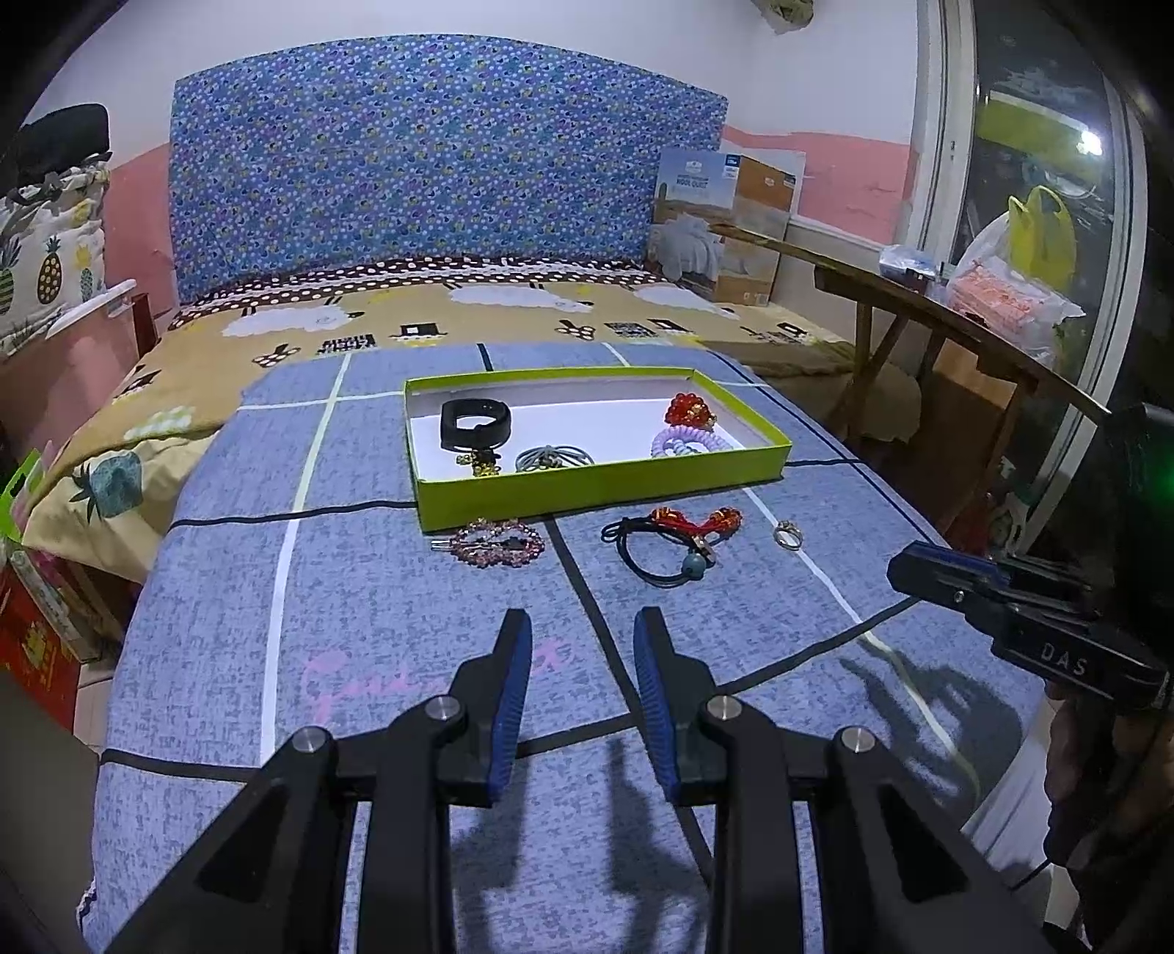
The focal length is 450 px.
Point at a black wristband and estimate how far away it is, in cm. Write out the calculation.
Position in the image: (491, 435)
Edges: (439, 424), (511, 424)
Size in pixels = 511 - 439 = 72 px
Actual size ~ 5.2 cm
Depth = focal length * actual size / size in pixels = 450 * 5.2 / 72 = 32.5 cm
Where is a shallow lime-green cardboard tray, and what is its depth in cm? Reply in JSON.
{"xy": [446, 505], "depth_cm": 24.0}
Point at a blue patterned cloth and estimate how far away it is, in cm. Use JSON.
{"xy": [389, 147], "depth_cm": 94.4}
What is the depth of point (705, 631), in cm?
21.5
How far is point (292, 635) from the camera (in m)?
0.175
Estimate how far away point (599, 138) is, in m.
1.167
